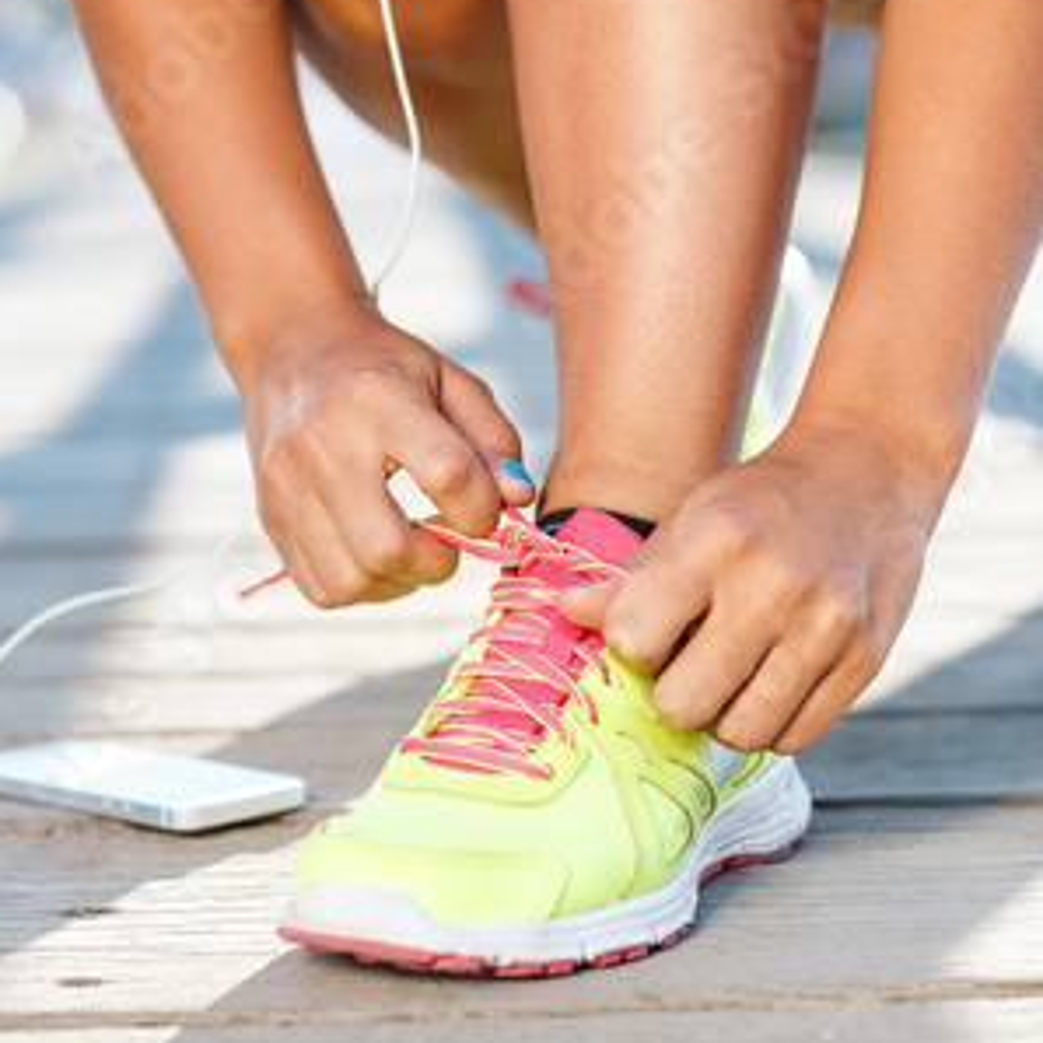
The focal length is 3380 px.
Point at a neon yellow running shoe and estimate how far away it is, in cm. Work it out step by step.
Location: (537, 799)
Edge pixels: (348, 953), (649, 701)
Span in pixels = sqrt((649 - 348)^2 + (953 - 701)^2) = 393 px
Actual span: about 13.6 cm
Distance from the camera = focal length * actual span / span in pixels = 3380 * 13.6 / 393 = 117.0 cm
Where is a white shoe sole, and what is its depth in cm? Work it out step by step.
Location: (561, 936)
Edge pixels: (288, 936), (806, 831)
Span in pixels = sqrt((806 - 288)^2 + (936 - 831)^2) = 529 px
Actual span: about 17.9 cm
Distance from the camera = focal length * actual span / span in pixels = 3380 * 17.9 / 529 = 114.4 cm
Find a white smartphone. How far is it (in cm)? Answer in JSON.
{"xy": [134, 785], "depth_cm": 135.3}
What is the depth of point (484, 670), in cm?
120.6
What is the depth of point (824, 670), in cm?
118.5
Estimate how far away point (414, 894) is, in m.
1.13
